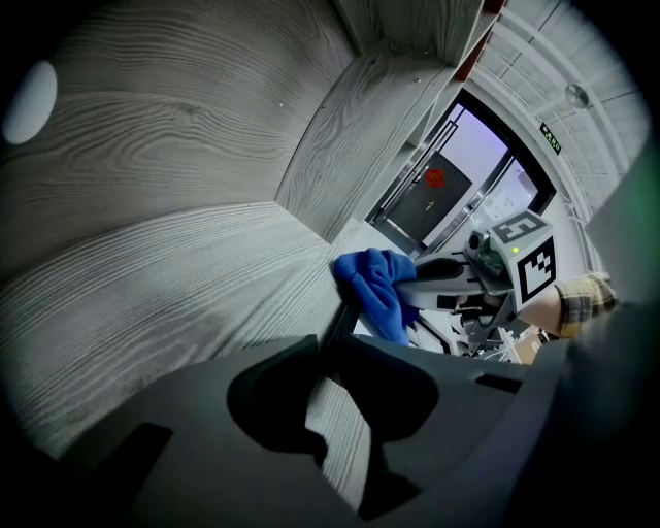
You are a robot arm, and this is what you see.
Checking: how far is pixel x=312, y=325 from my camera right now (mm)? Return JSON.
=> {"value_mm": 126}
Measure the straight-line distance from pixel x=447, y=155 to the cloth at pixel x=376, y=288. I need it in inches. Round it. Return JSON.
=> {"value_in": 116}
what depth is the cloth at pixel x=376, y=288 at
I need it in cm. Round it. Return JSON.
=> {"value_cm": 16}
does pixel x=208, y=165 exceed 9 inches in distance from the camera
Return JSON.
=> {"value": false}
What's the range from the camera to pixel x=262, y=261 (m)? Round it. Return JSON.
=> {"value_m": 0.15}
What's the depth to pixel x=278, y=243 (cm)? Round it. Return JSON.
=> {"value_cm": 18}
